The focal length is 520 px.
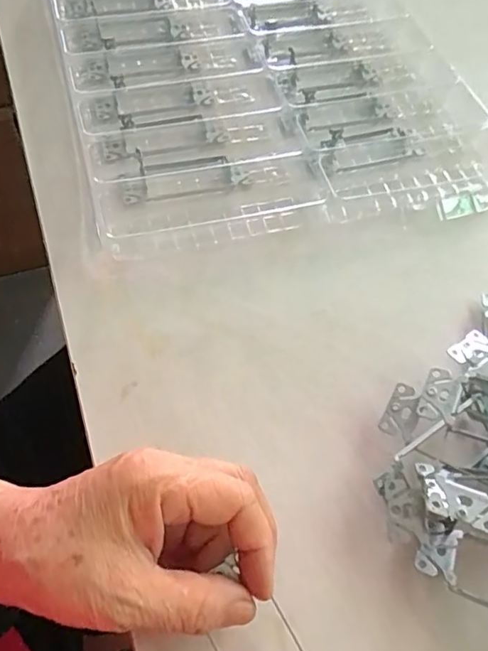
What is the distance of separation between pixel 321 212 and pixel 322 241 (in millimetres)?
27

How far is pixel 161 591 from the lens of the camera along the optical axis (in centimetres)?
22.5

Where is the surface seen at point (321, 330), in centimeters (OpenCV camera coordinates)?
(5.3, 0.4, 35.8)

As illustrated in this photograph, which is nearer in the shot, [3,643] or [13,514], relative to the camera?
[13,514]

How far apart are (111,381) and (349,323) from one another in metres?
0.165

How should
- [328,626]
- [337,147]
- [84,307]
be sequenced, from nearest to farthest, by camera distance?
[328,626] → [84,307] → [337,147]

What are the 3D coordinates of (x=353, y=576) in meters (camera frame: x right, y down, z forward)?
(0.059, 0.135, 0.283)

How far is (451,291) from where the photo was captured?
0.385 metres

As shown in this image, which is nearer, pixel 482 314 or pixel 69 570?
pixel 69 570

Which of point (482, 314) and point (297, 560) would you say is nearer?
point (297, 560)

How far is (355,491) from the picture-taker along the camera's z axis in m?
0.308

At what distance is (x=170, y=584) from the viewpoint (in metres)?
0.229

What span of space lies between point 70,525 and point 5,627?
0.583 ft

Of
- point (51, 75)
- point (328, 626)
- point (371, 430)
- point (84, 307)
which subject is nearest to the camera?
point (328, 626)

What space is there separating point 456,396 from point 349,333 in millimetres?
86

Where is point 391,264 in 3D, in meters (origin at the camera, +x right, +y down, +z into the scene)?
(0.109, -0.046, 0.389)

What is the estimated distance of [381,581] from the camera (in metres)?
0.281

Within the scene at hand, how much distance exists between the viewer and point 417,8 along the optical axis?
0.523 meters

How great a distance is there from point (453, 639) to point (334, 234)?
0.268 m

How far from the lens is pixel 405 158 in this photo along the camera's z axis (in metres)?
0.443

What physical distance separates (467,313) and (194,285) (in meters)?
0.194

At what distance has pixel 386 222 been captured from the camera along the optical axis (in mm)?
406

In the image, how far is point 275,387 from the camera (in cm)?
33.6
